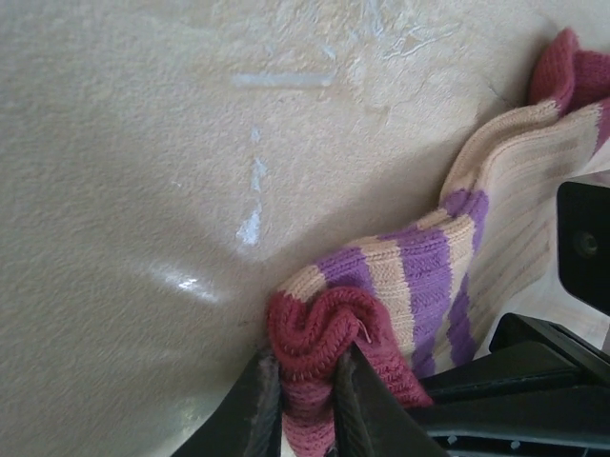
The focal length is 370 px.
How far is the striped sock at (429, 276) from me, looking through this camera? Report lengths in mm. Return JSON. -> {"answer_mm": 98}
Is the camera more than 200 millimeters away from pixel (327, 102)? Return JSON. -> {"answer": false}
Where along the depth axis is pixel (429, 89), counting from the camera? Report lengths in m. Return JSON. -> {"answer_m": 0.104}
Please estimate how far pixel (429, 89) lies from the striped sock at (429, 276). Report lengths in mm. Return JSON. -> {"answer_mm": 52}
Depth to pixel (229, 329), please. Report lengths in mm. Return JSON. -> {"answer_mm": 86}
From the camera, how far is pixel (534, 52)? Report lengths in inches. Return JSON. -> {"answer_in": 5.2}
